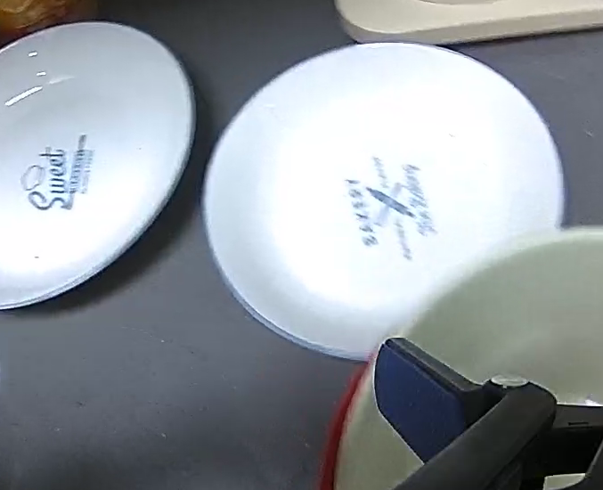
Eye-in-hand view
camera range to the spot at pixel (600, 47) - 355 mm.
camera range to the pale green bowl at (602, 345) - 220 mm.
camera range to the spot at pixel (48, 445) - 304 mm.
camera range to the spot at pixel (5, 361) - 329 mm.
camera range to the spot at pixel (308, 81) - 343 mm.
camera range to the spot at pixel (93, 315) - 333 mm.
